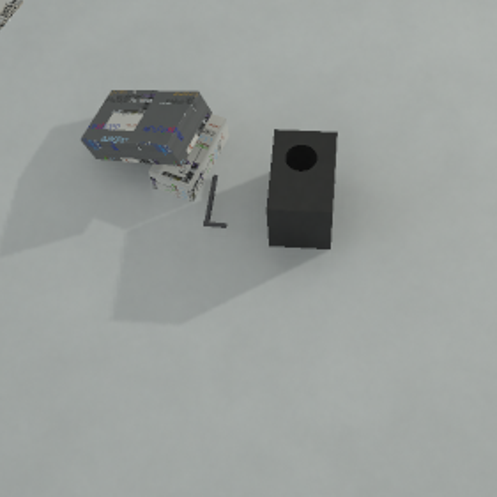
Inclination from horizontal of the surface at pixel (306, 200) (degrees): 0 degrees
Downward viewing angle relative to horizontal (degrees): 61 degrees
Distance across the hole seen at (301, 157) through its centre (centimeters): 2.2 centimetres
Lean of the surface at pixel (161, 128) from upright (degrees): 67 degrees
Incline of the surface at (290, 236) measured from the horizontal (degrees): 90 degrees
